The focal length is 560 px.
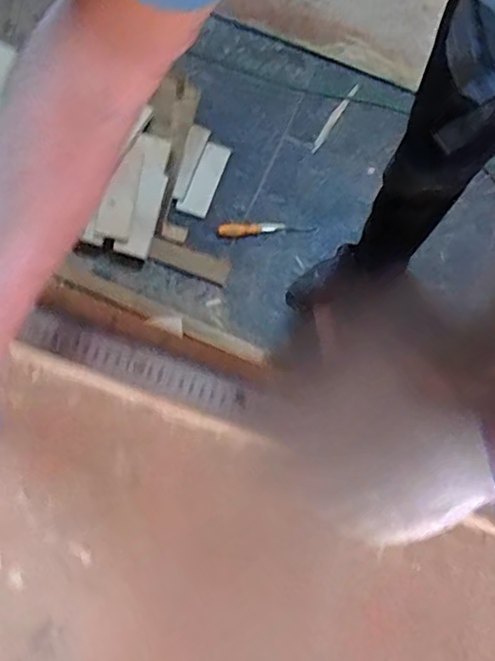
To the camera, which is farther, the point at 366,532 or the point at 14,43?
the point at 14,43

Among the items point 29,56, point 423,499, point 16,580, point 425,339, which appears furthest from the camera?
point 425,339

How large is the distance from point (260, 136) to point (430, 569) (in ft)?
3.80

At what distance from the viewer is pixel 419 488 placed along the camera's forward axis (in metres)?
0.45

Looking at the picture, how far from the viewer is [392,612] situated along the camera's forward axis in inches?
20.33

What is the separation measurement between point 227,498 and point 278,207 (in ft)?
3.30

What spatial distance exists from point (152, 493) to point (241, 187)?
1.03 meters

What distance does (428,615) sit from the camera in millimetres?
516

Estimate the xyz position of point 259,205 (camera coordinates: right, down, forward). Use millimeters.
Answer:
(30, -319, 1429)

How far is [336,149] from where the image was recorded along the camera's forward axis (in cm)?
144.3

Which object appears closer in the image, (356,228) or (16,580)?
(16,580)

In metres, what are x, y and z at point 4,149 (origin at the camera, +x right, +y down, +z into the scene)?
(-0.149, -0.111, 0.347)

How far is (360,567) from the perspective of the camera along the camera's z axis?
0.52 m

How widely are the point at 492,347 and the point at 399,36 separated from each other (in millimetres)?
831

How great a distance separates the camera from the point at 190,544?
53.6 cm

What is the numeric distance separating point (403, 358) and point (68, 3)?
113.5 cm

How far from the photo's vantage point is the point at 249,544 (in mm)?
531

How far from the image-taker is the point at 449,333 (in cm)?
133.0

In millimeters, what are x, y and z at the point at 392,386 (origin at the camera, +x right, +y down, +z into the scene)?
(339, 131, 1319)

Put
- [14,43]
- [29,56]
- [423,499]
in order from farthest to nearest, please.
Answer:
[14,43] → [423,499] → [29,56]

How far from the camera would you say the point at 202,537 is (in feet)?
1.76

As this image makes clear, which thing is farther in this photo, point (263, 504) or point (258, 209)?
point (258, 209)

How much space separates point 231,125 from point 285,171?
179 millimetres
